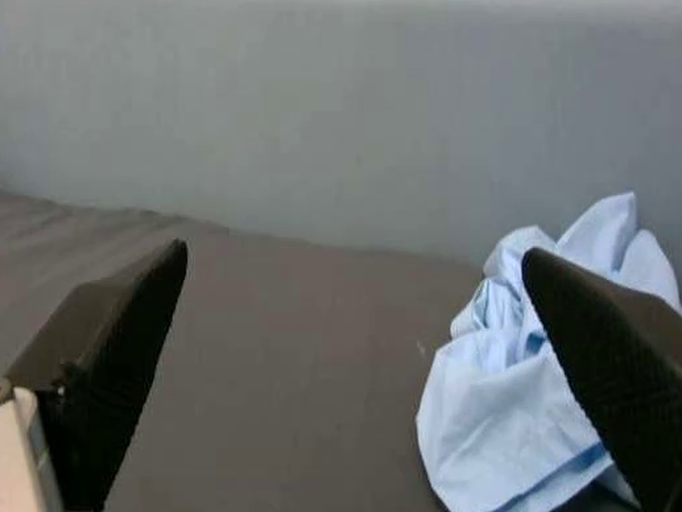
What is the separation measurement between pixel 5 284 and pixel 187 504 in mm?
403

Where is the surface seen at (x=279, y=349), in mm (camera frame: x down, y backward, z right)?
(90, -542, -81)

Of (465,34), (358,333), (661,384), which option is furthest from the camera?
(465,34)

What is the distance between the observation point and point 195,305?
0.60m

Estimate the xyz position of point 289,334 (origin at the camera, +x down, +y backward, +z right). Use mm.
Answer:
(79, -569, -70)

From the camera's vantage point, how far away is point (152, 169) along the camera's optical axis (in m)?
0.86

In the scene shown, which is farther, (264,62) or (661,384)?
(264,62)

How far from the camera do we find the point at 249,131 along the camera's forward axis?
807 mm

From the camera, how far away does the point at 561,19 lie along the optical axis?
697 millimetres

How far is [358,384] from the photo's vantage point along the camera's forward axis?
1.647 feet

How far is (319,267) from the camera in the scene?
0.73 metres

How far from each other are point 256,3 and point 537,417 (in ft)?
2.13

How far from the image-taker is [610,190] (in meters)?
0.76

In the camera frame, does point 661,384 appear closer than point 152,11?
Yes

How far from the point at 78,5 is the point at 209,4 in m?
0.26

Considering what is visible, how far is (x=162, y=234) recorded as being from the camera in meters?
0.77

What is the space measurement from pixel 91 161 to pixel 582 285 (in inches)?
38.30

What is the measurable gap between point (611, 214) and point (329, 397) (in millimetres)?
529

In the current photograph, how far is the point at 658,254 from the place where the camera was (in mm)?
661

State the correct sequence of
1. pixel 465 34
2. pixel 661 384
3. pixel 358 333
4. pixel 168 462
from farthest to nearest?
pixel 465 34
pixel 358 333
pixel 168 462
pixel 661 384

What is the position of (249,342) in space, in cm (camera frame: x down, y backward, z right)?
(8.4, -54.7, -11.9)

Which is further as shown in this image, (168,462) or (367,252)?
(367,252)

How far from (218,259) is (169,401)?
294 mm
